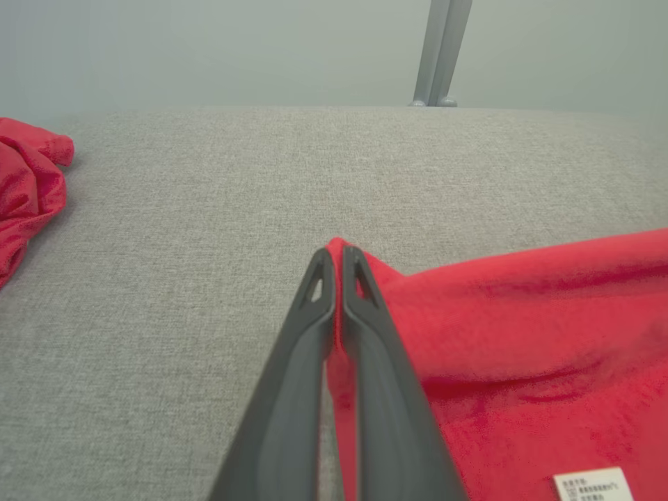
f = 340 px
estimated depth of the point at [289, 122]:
30.4 cm.
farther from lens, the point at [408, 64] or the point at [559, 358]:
The point at [408, 64].
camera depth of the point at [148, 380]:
14.5 cm.
